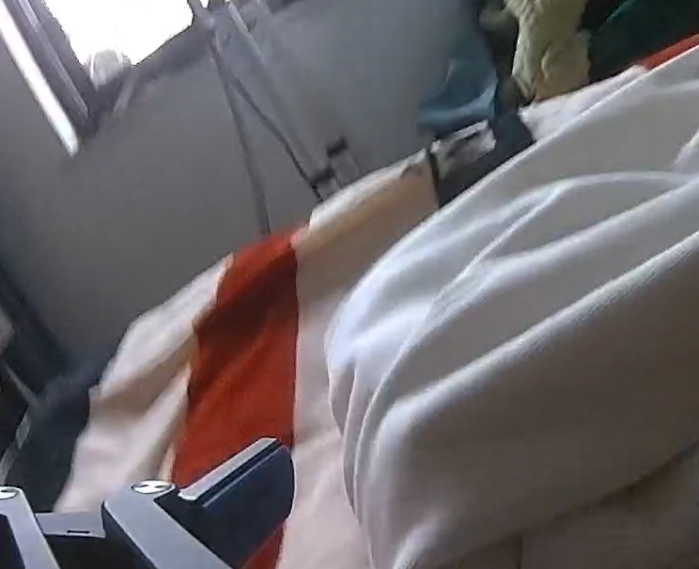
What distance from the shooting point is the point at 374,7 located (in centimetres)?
158.6

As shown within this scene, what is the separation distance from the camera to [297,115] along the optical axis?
158.8 centimetres

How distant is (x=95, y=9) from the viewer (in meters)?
1.749

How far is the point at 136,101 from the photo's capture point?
5.619 feet

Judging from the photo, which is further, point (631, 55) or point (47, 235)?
point (47, 235)

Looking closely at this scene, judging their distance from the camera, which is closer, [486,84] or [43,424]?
[43,424]

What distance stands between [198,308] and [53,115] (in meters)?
1.426

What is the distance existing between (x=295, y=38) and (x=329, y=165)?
32.9 cm

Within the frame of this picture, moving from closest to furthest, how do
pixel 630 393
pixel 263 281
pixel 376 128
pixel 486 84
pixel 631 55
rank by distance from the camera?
pixel 630 393, pixel 263 281, pixel 631 55, pixel 486 84, pixel 376 128

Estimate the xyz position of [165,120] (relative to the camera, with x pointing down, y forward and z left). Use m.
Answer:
(-0.408, 1.723, 0.481)

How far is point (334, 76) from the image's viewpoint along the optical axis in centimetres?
164.1

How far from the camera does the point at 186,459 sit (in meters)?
0.414

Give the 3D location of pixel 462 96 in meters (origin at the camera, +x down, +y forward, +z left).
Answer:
(-0.399, 1.438, -0.232)

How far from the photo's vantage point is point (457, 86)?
1.452 meters

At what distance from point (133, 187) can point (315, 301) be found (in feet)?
4.634

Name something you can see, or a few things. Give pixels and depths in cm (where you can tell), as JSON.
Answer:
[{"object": "striped bed cover", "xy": [249, 341], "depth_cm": 50.7}, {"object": "white sweat garment", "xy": [681, 210]}]

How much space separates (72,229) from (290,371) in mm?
1584

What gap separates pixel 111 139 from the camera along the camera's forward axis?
5.736 ft
